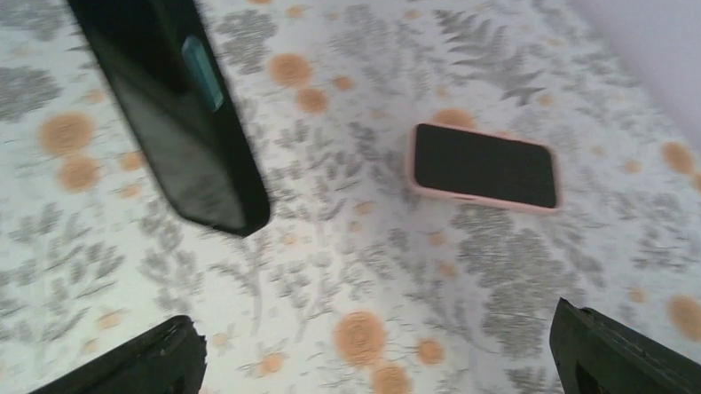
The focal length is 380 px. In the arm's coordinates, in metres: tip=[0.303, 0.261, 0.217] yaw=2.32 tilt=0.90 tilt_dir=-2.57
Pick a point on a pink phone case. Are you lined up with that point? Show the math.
Pink phone case: at (427, 191)
Where the gripper would land if lowered straight down: (327, 362)
Offset right in the image ≈ 0.078 m
Offset up in the image ≈ 0.142 m
Image right, in the arm's axes = (cos(yaw), sin(yaw)) = (cos(2.32), sin(2.32)) = (-0.681, 0.732)
Image up, in the arm's axes = (-sin(yaw), cos(yaw)) = (-0.732, -0.681)
Move = offset right × image right + offset up × image up = 0.078 × (-0.681, 0.732) + 0.142 × (-0.732, -0.681) = (-0.157, -0.040) m
Target = tip + move = (0.303, 0.261) + (-0.157, -0.040) = (0.146, 0.221) m
Distance to move = √((-0.157)² + (-0.040)²) = 0.162 m
Lined up (within 0.02 m)? 0.162 ≥ 0.02, so no
